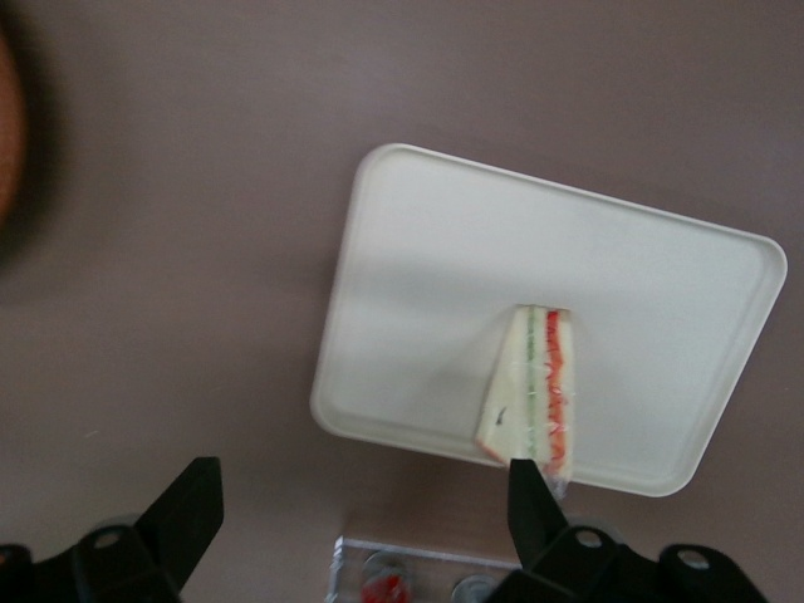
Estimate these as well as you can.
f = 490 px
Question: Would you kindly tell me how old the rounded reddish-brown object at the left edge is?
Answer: I'm sorry, but its age can't be told from the photo.

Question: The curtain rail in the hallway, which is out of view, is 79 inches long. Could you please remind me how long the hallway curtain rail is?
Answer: The hallway curtain rail is 79 inches long.

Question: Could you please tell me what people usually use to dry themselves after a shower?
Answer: A towel

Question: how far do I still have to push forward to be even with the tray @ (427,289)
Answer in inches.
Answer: Roughly 10.5 inches

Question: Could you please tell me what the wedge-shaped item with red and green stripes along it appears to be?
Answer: It appears to be a wrapped triangular sandwich.

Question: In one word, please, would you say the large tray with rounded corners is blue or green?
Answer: White

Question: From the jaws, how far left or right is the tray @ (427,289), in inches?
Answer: 1.3 inches to the right

